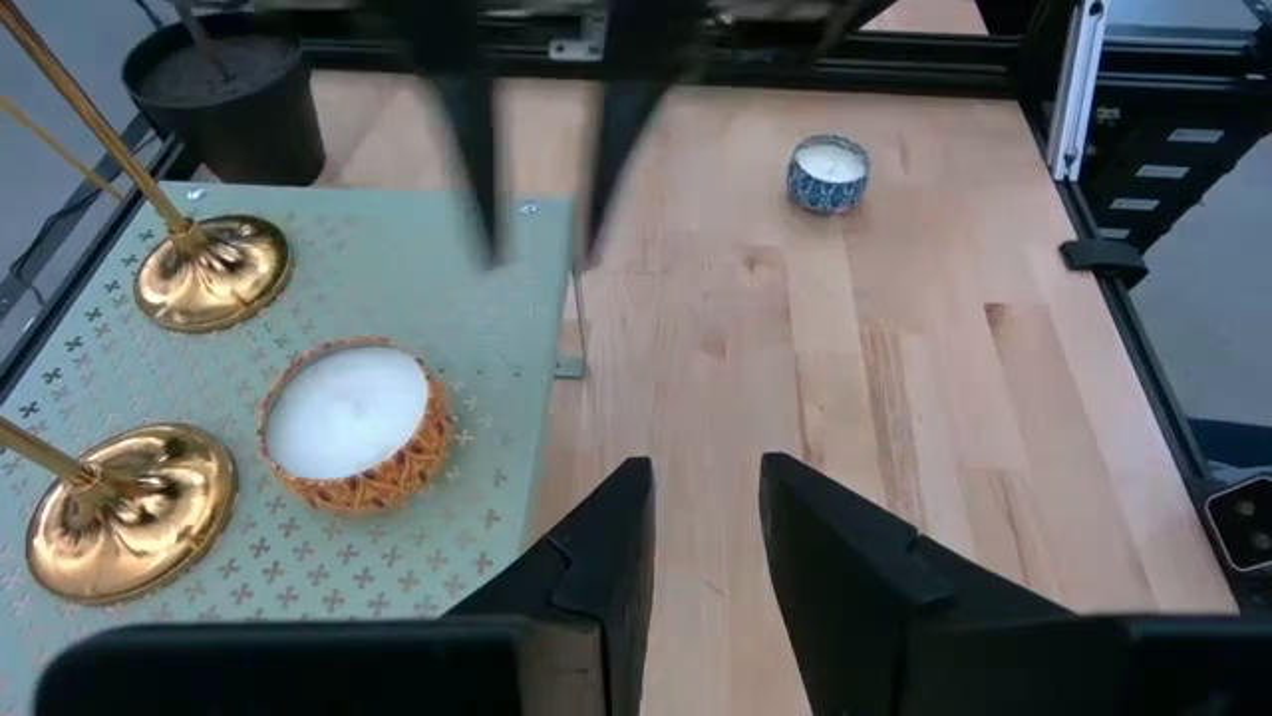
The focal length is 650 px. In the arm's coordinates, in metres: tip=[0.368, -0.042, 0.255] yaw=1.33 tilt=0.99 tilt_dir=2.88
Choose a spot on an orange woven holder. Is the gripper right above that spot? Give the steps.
Orange woven holder: at (356, 422)
Going straight down, the gripper lands at: (643, 713)
Error right in the image ≈ -0.104 m
Error up in the image ≈ 0.062 m
Image right, in the arm's axes = (cos(yaw), sin(yaw)) = (cos(1.33), sin(1.33)) = (0.238, 0.971)
Image up, in the arm's axes = (-sin(yaw), cos(yaw)) = (-0.971, 0.238)
Move = error right × image right + error up × image up = -0.104 × (0.238, 0.971) + 0.062 × (-0.971, 0.238) = (-0.085, -0.086) m
Goal = tip + move = (0.368, -0.042) + (-0.085, -0.086) = (0.283, -0.128) m
Distance to move = √((-0.085)² + (-0.086)²) = 0.121 m
Lined up (within 0.02 m)? 0.121 ≥ 0.02, so no
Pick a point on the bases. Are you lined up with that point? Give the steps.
Bases: at (130, 506)
Going straight down, the gripper lands at: (643, 713)
Error right in the image ≈ -0.181 m
Error up in the image ≈ 0.039 m
Image right, in the arm's axes = (cos(yaw), sin(yaw)) = (cos(1.33), sin(1.33)) = (0.238, 0.971)
Image up, in the arm's axes = (-sin(yaw), cos(yaw)) = (-0.971, 0.238)
Move = error right × image right + error up × image up = -0.181 × (0.238, 0.971) + 0.039 × (-0.971, 0.238) = (-0.081, -0.166) m
Goal = tip + move = (0.368, -0.042) + (-0.081, -0.166) = (0.287, -0.208) m
Distance to move = √((-0.081)² + (-0.166)²) = 0.185 m
Lined up (within 0.02 m)? 0.185 ≥ 0.02, so no
